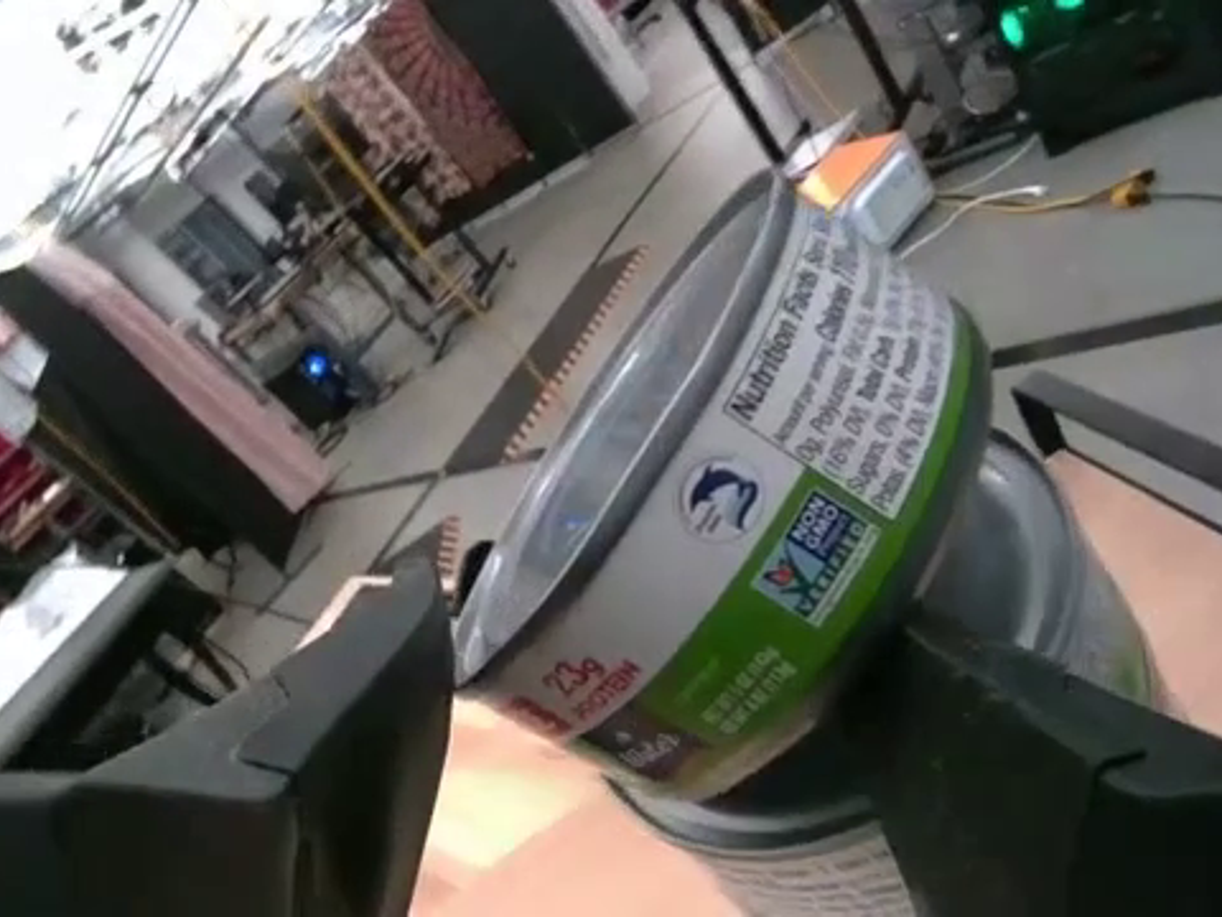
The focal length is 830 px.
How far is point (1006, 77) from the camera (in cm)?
255.4
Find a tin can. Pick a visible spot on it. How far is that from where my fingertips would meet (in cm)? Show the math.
Where the fingertips would meet: at (646, 602), depth ≈ 10.9 cm
Tin can: at (716, 551), depth ≈ 8.4 cm
Ahead = object depth - fingertip depth = 8.4 - 10.9 = -2.5 cm
Right of the fingertips ≈ 0.5 cm
Down from the fingertips ≈ -0.9 cm
Distance = √(ahead² + right² + down²) = √((-2.5)² + 0.5² + (-0.9)²) = 2.7 cm
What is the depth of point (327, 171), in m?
4.79
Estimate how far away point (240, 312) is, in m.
5.13
